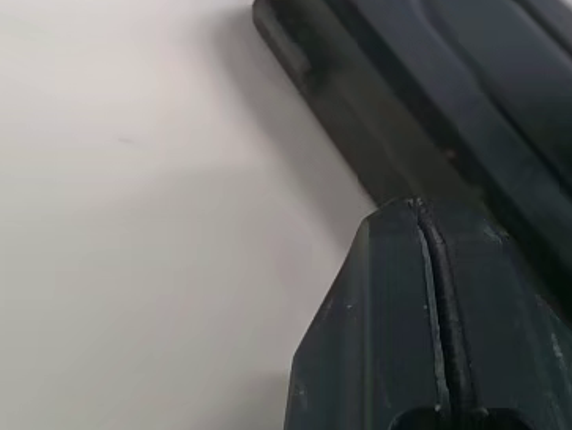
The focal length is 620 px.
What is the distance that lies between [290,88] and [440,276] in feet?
0.334

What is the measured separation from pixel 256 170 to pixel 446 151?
4.5 centimetres

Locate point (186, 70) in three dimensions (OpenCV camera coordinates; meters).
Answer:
(-0.024, -0.036, 0.155)

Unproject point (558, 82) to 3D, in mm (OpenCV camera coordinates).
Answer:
(62, -30, 135)

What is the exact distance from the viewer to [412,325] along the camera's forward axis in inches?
2.46

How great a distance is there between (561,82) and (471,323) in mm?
95

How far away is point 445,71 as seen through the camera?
128 mm

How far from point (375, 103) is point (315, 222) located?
0.096 feet

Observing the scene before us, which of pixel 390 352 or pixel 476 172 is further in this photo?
pixel 476 172

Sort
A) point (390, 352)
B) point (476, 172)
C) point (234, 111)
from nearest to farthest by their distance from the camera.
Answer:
point (390, 352), point (476, 172), point (234, 111)

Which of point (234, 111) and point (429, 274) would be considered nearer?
point (429, 274)

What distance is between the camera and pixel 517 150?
11.7 cm

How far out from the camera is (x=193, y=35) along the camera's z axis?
0.163 m

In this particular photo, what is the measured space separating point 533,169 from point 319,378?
74 millimetres

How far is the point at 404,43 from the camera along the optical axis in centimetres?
13.1

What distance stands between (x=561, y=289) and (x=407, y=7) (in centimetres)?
7.5

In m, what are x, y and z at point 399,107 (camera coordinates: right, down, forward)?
(0.023, -0.022, 0.125)

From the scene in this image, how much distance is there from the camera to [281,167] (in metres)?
0.145

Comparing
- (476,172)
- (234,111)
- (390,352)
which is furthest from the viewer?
(234,111)

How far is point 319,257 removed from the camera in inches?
5.23

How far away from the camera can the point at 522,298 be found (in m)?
0.065

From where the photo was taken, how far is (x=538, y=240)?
0.345 ft
